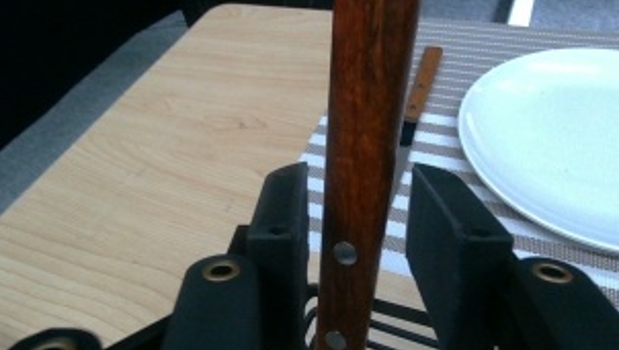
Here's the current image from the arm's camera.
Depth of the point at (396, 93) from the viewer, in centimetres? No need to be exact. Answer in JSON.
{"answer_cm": 8}
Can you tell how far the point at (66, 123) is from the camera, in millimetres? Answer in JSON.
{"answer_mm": 1442}
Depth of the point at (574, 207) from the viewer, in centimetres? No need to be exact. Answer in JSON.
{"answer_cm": 28}
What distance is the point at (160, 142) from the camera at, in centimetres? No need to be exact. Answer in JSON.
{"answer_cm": 38}
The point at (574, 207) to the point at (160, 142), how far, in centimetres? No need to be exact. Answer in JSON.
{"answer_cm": 31}
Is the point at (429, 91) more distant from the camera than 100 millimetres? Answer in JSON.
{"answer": true}
